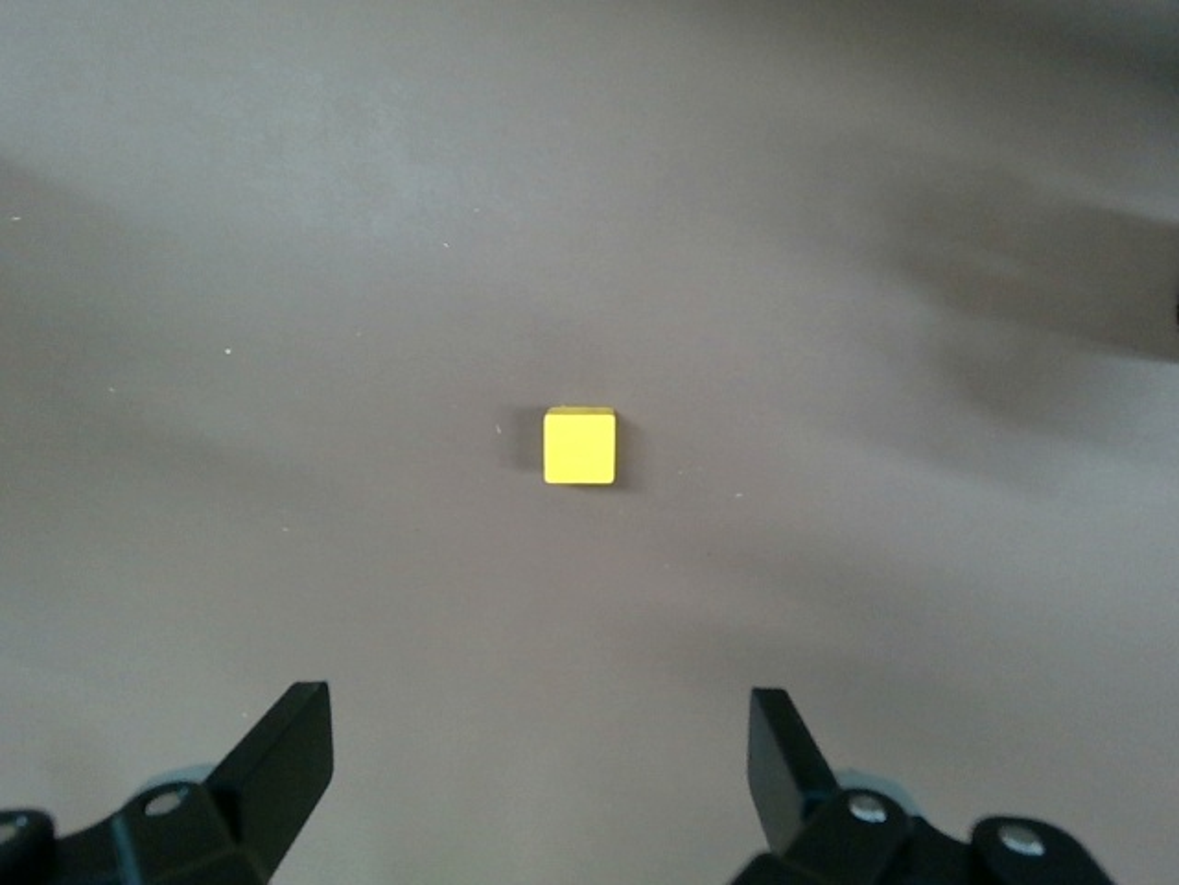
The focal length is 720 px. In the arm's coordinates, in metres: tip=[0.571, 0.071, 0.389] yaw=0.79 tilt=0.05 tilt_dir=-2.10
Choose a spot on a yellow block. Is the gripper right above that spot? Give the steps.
Yellow block: at (579, 432)
Spot straight below the gripper: (600, 465)
Offset right in the image ≈ -0.014 m
Offset up in the image ≈ 0.024 m
Image right, in the arm's axes = (cos(yaw), sin(yaw)) = (cos(0.79), sin(0.79)) = (0.704, 0.710)
Image up, in the arm's axes = (-sin(yaw), cos(yaw)) = (-0.710, 0.704)
Move = offset right × image right + offset up × image up = -0.014 × (0.704, 0.710) + 0.024 × (-0.710, 0.704) = (-0.027, 0.007) m
New position = tip + move = (0.571, 0.071) + (-0.027, 0.007) = (0.544, 0.078) m
Distance to move = √((-0.027)² + 0.007²) = 0.028 m
Lined up (within 0.02 m)? 0.028 ≥ 0.02, so no
